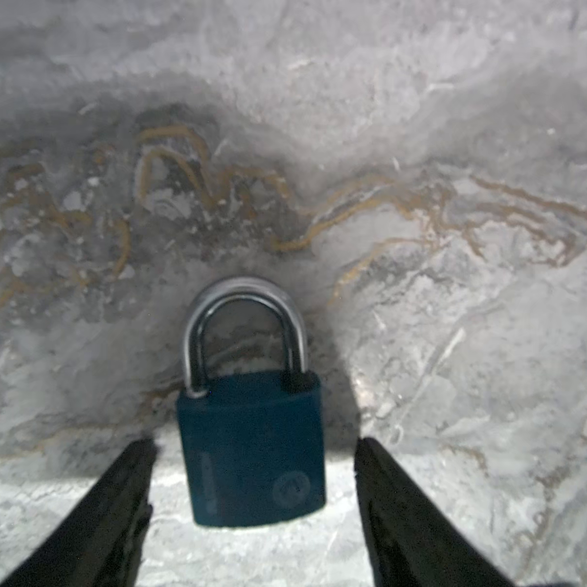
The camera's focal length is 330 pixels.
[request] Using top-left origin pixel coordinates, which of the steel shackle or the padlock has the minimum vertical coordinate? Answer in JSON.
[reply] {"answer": "the steel shackle"}
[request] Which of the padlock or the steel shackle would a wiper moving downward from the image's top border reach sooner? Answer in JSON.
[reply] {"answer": "the steel shackle"}
